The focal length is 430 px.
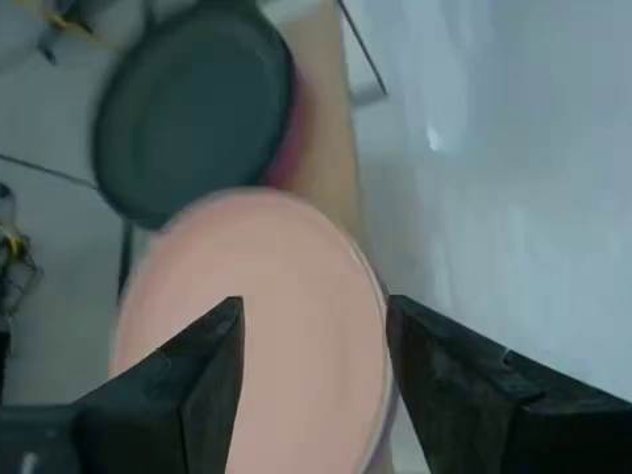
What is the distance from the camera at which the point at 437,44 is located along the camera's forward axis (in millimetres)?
475

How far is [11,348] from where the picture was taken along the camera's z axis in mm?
1974

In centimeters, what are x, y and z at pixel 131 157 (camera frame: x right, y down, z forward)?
(-15.7, -6.8, 35.0)

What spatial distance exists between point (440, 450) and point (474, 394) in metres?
0.020

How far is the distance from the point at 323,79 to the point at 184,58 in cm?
12.0

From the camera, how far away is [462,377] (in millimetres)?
71

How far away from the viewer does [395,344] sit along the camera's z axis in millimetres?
100

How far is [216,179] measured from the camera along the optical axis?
0.313 metres

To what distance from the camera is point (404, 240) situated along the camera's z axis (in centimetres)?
43.2

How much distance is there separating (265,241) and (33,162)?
2533 mm

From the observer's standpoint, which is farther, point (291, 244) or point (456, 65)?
point (456, 65)

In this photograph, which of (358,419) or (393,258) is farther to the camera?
(393,258)

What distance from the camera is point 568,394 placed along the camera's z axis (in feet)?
0.195

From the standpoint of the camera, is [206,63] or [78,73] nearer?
[206,63]

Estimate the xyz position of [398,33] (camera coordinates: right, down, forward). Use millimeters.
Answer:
(94, -234, 500)

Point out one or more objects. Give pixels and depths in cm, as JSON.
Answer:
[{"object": "pink plate", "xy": [263, 316], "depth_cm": 29.0}]

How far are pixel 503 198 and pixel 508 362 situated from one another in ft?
1.200

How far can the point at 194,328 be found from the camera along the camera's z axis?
81 millimetres
